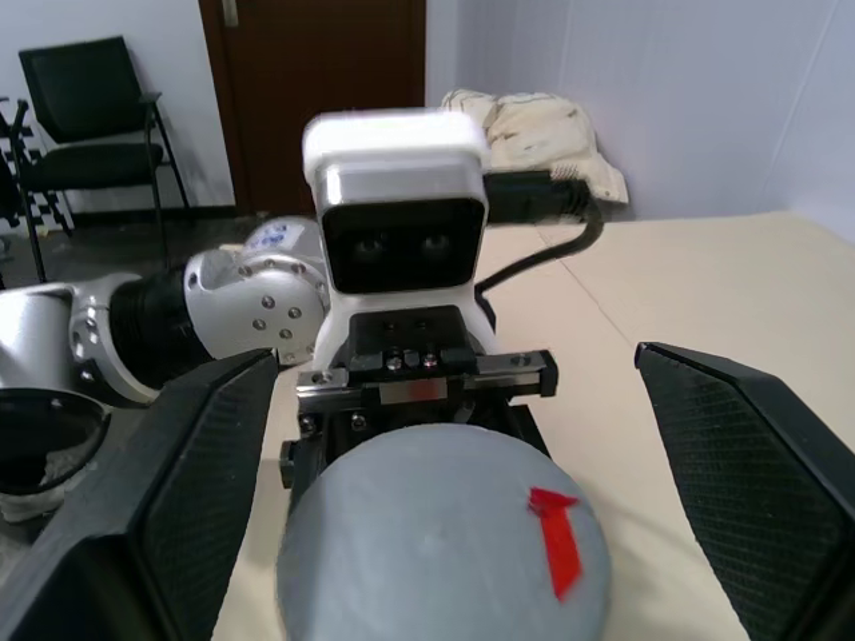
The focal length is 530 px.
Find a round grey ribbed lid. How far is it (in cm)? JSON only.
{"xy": [414, 540], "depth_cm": 8.4}
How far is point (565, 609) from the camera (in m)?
0.08
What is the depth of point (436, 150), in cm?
13.2
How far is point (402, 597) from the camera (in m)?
0.08
